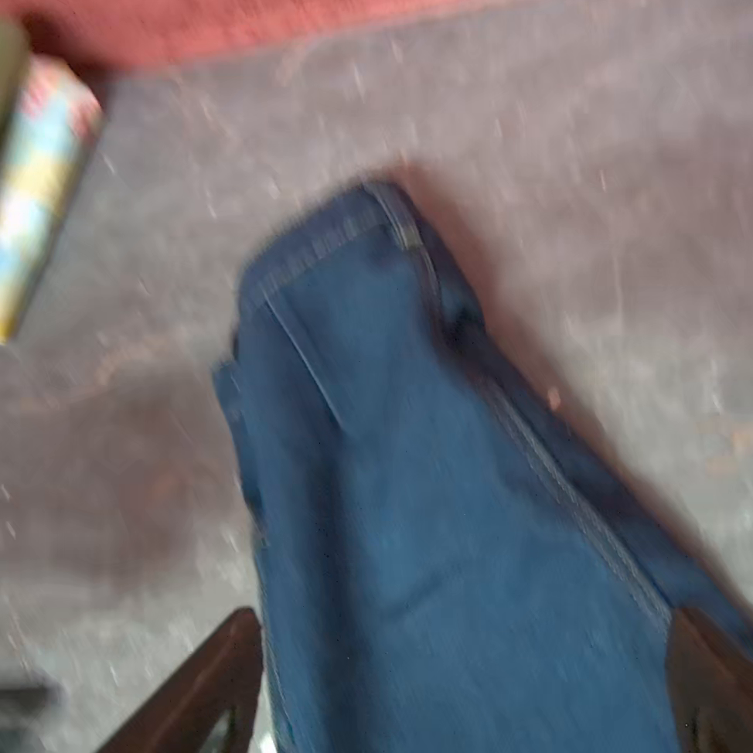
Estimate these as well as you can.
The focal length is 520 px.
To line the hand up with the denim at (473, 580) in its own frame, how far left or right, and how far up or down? 0.7 cm to the right; 12.4 cm down
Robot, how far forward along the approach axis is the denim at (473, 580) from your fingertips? about 11.9 cm
